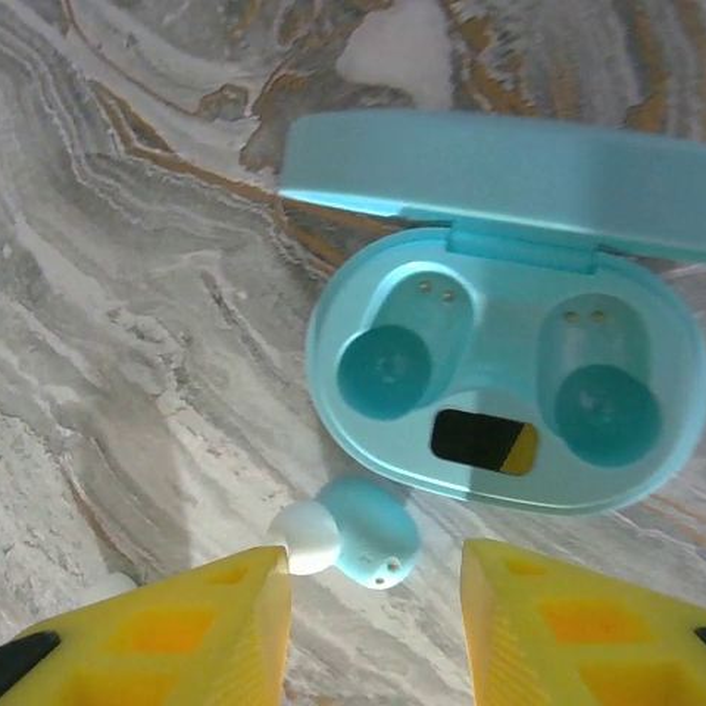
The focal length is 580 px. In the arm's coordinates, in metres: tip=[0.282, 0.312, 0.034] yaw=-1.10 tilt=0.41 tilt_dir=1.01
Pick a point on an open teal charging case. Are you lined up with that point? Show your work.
Open teal charging case: at (508, 386)
Where the gripper would land: (390, 539)
Gap right in the image ≈ 0.020 m
Gap up in the image ≈ 0.031 m
Image right, in the arm's axes = (cos(yaw), sin(yaw)) = (cos(-1.10), sin(-1.10)) = (0.454, -0.891)
Image up, in the arm's axes = (-sin(yaw), cos(yaw)) = (0.891, 0.454)
Move = gap right × image right + gap up × image up = 0.020 × (0.454, -0.891) + 0.031 × (0.891, 0.454) = (0.037, -0.004) m
Target = tip + move = (0.282, 0.312) + (0.037, -0.004) = (0.319, 0.308) m
Distance to move = √(0.037² + (-0.004)²) = 0.037 m
Lined up (within 0.02 m)? 0.037 ≥ 0.02, so no
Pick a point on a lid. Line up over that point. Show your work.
Lid: at (561, 186)
Where the gripper would land: (390, 539)
Gap right in the image ≈ 0.025 m
Gap up in the image ≈ 0.054 m
Image right, in the arm's axes = (cos(yaw), sin(yaw)) = (cos(-1.10), sin(-1.10)) = (0.454, -0.891)
Image up, in the arm's axes = (-sin(yaw), cos(yaw)) = (0.891, 0.454)
Move = gap right × image right + gap up × image up = 0.025 × (0.454, -0.891) + 0.054 × (0.891, 0.454) = (0.059, 0.002) m
Target = tip + move = (0.282, 0.312) + (0.059, 0.002) = (0.341, 0.314) m
Distance to move = √(0.059² + 0.002²) = 0.059 m
Lined up before moving (within 0.02 m)? 0.059 ≥ 0.02, so no
